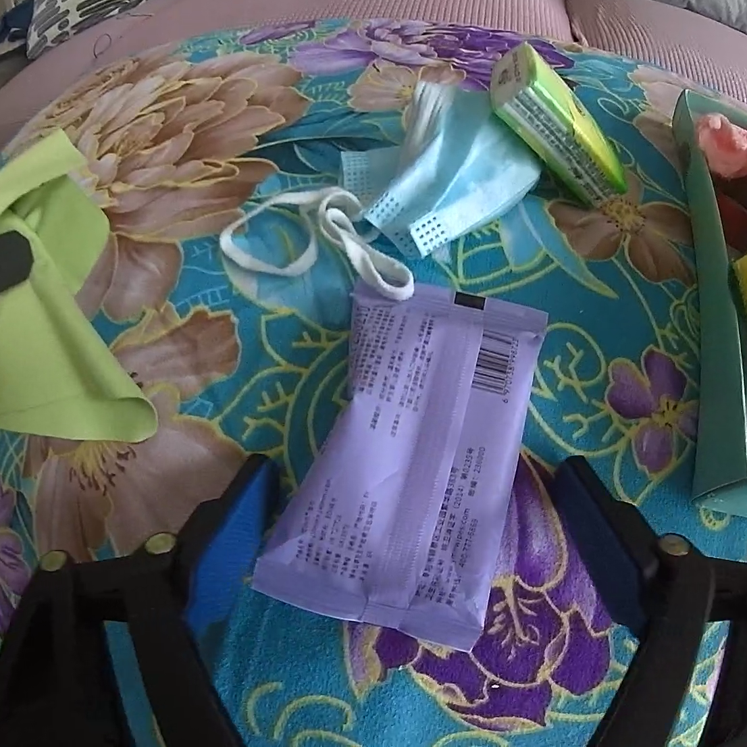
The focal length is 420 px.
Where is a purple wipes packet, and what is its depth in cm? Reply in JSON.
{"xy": [413, 450], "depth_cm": 10.3}
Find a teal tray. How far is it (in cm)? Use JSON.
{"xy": [716, 342], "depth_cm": 11.0}
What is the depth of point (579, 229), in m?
0.155
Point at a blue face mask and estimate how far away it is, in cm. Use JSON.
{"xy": [453, 180], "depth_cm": 13.4}
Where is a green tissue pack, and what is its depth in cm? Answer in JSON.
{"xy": [561, 140], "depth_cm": 13.2}
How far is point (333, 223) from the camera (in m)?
0.137
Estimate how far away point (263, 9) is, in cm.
33.8
